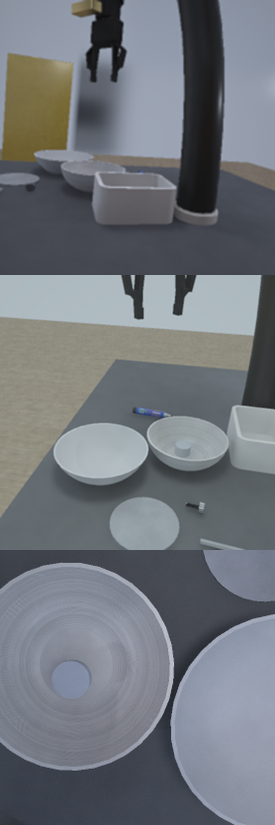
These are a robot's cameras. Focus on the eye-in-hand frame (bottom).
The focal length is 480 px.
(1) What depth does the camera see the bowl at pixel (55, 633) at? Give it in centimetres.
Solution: 40.2 centimetres
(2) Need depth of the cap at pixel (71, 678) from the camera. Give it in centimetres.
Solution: 38.6 centimetres
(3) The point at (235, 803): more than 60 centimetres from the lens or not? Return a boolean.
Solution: false
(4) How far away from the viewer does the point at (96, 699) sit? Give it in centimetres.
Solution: 40.9 centimetres
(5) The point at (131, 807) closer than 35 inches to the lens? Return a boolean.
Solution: true
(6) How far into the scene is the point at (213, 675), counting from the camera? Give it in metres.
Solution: 0.396 metres
